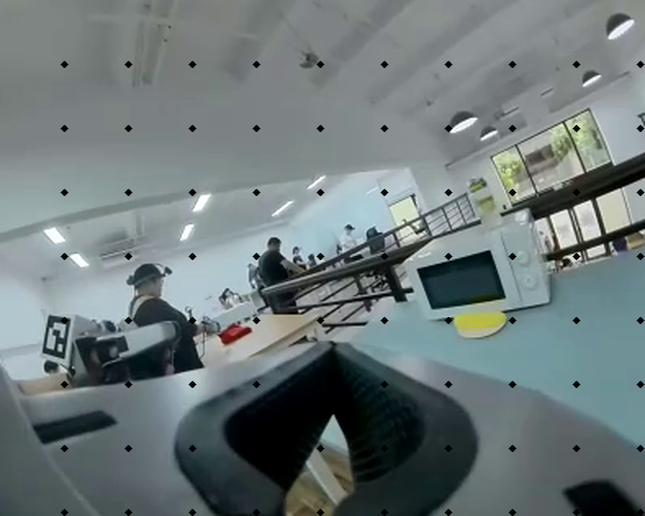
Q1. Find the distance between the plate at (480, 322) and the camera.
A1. 0.67 meters

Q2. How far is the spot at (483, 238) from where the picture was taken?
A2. 0.63 meters

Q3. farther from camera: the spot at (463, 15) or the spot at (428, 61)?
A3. The spot at (428, 61)

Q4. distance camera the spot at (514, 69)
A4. 3.47 meters

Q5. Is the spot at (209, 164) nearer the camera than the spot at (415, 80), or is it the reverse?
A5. The spot at (209, 164)

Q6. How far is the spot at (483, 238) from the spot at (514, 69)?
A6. 6.16 meters

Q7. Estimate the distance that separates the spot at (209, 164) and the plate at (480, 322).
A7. 2.73 meters

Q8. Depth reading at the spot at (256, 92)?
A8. 2.73 meters

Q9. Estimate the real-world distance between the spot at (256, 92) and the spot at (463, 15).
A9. 3.39 meters

